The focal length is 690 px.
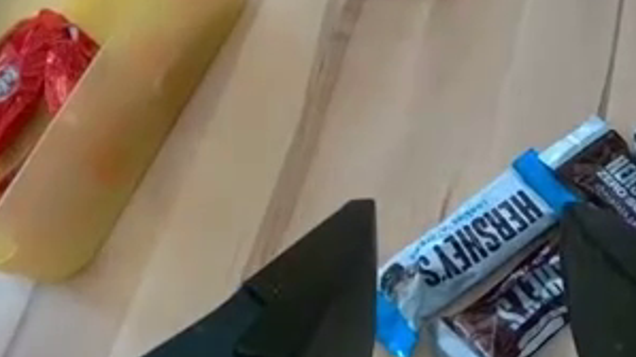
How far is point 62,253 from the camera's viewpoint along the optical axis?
0.989 feet

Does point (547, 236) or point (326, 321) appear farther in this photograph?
point (547, 236)

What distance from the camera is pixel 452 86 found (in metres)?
0.297

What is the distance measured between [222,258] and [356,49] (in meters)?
0.111

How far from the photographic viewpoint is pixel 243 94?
33.1 cm

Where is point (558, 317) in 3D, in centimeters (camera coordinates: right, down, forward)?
(8.5, 4.9, 24.0)

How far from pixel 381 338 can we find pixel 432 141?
0.277ft

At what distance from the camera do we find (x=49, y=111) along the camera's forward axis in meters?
0.357

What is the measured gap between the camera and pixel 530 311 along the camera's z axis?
0.787 feet

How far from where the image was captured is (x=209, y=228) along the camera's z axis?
0.308 m

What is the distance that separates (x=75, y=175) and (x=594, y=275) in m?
0.241

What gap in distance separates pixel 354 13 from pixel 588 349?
0.854ft

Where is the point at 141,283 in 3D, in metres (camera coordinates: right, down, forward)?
(-0.073, 0.043, 0.307)

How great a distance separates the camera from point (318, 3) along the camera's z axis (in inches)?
13.36

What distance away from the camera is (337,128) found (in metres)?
0.307

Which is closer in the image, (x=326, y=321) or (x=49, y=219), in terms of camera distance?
(x=326, y=321)

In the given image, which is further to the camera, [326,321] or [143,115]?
[143,115]
